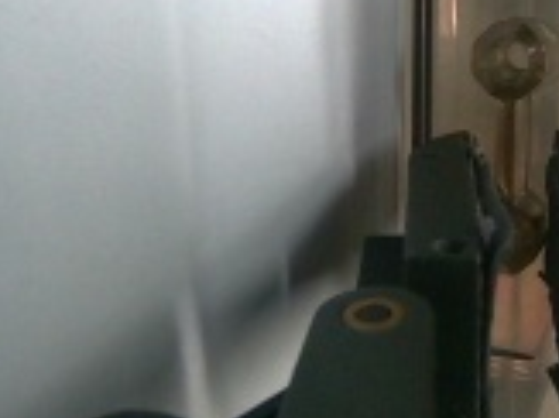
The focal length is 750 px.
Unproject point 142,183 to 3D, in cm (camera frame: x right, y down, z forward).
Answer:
(-1.1, -0.2, 7.0)

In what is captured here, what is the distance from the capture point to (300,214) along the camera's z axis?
0.314ft

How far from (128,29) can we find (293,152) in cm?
3.1

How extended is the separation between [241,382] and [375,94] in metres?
0.038

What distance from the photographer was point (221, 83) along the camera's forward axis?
0.253 ft

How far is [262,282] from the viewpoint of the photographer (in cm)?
9.0

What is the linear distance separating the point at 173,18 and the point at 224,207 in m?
0.021

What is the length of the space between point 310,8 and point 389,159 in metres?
0.023

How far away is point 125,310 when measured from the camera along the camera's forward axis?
0.232 ft

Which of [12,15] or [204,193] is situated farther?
[204,193]

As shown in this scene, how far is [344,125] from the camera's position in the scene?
0.096 meters

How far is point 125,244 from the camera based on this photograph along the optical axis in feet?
0.227

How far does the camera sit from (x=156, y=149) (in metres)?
0.070

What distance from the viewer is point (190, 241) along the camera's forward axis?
0.254 ft

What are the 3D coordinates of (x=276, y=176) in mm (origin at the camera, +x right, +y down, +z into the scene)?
(0, -4, 89)

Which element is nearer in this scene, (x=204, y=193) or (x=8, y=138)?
(x=8, y=138)

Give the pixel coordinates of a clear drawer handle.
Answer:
(512,111)
